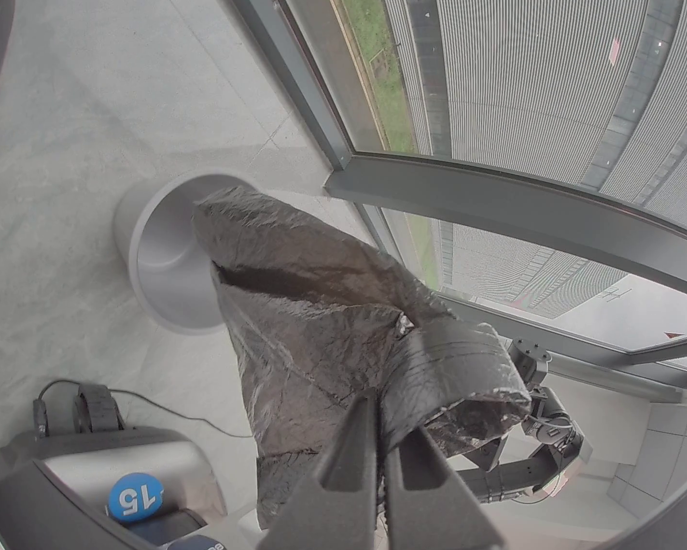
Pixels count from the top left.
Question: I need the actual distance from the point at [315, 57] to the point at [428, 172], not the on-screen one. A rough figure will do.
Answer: 44 centimetres

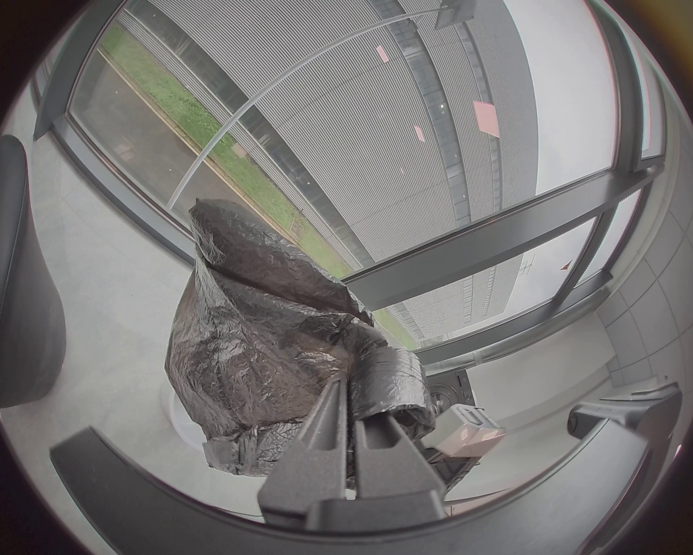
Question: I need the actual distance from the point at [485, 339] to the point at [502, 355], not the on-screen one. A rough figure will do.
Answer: 39 centimetres

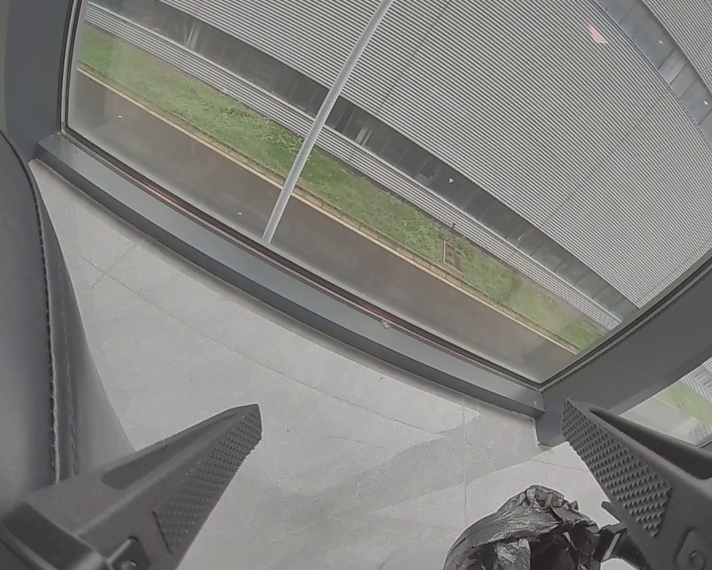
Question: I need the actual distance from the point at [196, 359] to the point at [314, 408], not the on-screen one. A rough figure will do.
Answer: 22 centimetres

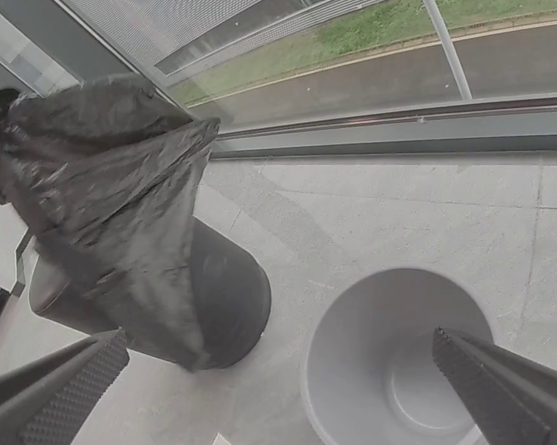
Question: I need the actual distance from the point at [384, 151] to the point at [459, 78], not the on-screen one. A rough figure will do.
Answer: 25 centimetres

